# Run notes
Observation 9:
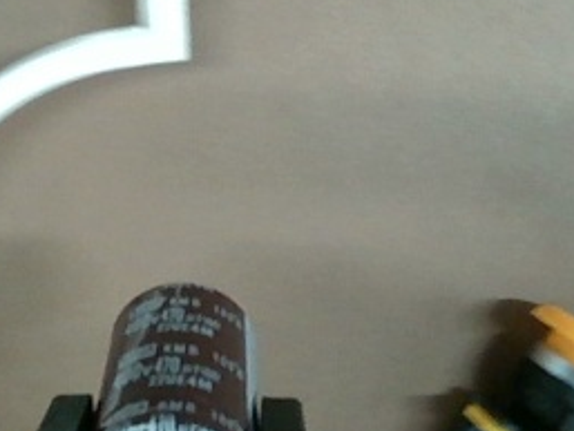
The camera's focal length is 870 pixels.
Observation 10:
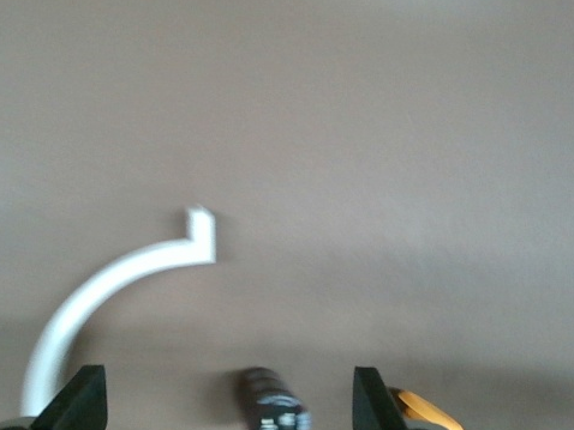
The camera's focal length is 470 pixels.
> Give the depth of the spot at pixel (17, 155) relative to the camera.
Approximately 227mm
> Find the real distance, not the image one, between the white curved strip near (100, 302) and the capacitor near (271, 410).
Approximately 97mm
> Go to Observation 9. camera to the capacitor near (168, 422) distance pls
Approximately 135mm
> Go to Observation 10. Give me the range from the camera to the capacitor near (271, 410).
Approximately 207mm
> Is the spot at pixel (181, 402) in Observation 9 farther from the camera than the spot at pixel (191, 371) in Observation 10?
No
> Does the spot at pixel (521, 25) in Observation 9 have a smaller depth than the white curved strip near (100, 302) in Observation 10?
No
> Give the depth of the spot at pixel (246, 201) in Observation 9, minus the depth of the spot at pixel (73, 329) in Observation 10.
41mm
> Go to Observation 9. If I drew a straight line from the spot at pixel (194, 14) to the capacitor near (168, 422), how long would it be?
Approximately 140mm
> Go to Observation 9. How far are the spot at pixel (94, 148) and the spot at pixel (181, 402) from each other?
Approximately 120mm
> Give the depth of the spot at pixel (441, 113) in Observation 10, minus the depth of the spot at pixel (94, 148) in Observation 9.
46mm
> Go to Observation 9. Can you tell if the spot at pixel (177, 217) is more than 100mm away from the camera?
Yes
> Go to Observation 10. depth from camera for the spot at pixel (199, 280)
Approximately 248mm
